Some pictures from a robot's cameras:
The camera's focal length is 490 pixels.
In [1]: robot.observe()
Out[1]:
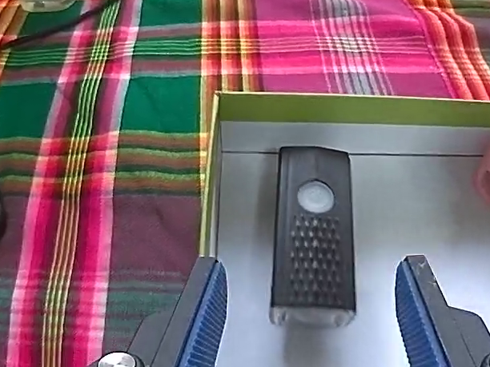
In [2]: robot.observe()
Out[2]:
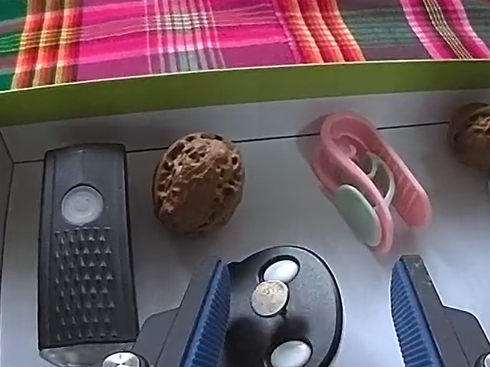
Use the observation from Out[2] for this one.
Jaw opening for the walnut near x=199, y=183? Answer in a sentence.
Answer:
That'd be about 27 mm.
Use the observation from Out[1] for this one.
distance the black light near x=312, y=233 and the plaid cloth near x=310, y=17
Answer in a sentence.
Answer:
That's roughly 152 mm.
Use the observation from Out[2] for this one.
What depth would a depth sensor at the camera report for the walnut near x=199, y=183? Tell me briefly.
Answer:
Roughly 136 mm from the viewpoint.
